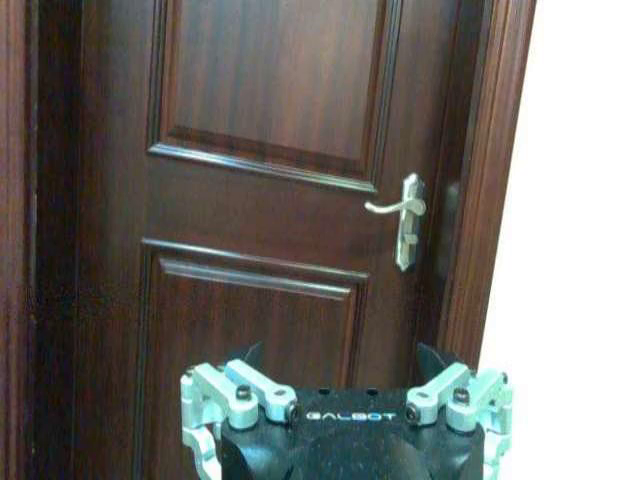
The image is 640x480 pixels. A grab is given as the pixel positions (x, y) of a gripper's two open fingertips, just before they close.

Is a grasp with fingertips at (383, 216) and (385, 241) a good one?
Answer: No

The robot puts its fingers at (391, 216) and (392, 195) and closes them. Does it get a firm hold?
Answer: Yes

